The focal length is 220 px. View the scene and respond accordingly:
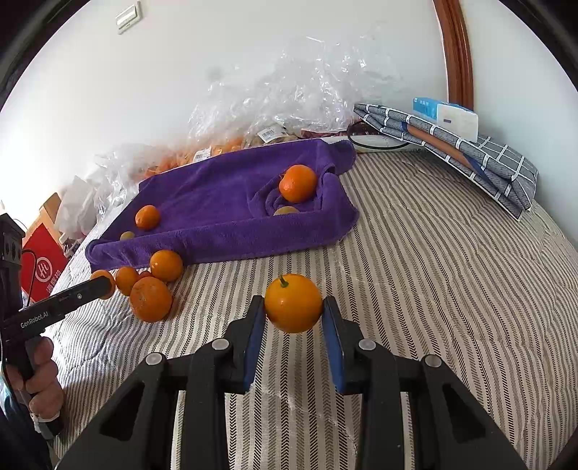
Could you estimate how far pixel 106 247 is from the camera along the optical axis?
0.718 feet

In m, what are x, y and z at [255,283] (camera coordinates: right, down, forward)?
(-0.031, 0.031, 0.181)

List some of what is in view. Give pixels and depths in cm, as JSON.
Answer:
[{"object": "small round stemmed orange", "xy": [293, 304], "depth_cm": 10.4}, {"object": "striped quilted bed", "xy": [452, 275], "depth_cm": 14.5}]

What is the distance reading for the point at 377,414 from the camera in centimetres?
4.3

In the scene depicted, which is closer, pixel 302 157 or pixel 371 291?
pixel 371 291

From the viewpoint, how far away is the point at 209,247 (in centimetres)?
19.7

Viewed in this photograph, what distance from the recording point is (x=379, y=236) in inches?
7.63

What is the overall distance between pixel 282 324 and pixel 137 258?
212mm

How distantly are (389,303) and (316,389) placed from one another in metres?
0.077

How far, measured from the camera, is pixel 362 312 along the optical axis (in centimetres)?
14.5

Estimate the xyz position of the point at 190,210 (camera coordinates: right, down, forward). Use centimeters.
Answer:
(-14.5, -5.0, 29.1)

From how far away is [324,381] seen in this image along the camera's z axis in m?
0.113

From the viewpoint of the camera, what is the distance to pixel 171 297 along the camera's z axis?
0.173m

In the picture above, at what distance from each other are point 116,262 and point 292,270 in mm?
244

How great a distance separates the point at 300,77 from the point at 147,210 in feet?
1.166

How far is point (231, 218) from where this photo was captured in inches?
9.89

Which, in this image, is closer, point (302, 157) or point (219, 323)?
point (219, 323)

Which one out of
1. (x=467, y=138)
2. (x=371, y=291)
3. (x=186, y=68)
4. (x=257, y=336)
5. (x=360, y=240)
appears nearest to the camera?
(x=257, y=336)
